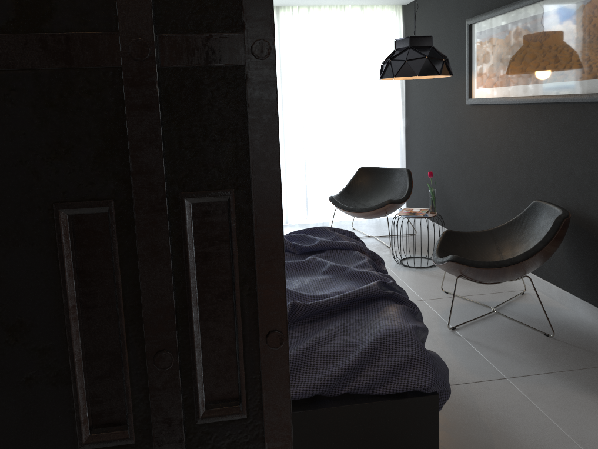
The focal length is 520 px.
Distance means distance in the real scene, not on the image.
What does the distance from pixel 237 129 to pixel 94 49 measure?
168 mm

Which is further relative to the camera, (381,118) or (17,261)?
(381,118)

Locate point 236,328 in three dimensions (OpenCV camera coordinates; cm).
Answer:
(-7, 12, 63)

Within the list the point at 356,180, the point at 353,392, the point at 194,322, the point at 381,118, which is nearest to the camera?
the point at 194,322

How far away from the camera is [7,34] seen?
1.65 ft

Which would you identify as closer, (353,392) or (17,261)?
(17,261)

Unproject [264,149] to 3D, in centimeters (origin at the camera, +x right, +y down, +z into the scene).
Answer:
(-4, -8, 59)

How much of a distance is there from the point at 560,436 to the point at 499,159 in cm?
242

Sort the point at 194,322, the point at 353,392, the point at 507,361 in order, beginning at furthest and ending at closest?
the point at 507,361 > the point at 353,392 > the point at 194,322

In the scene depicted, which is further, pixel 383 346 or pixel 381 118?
pixel 381 118

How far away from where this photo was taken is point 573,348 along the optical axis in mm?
2920

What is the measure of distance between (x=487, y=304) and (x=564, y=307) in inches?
19.1

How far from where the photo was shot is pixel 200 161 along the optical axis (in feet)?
1.90

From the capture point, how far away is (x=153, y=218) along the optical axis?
561 mm

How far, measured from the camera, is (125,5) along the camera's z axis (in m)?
0.51

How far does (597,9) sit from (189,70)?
10.3ft

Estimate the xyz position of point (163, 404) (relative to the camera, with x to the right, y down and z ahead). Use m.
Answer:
(-0.15, 0.20, 0.61)

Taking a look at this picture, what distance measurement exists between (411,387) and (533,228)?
6.70ft

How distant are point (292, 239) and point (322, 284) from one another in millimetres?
628

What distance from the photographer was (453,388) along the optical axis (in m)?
2.58

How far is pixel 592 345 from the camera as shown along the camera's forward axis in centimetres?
294

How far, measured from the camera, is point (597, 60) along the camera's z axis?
294 cm

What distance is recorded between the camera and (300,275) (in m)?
2.66
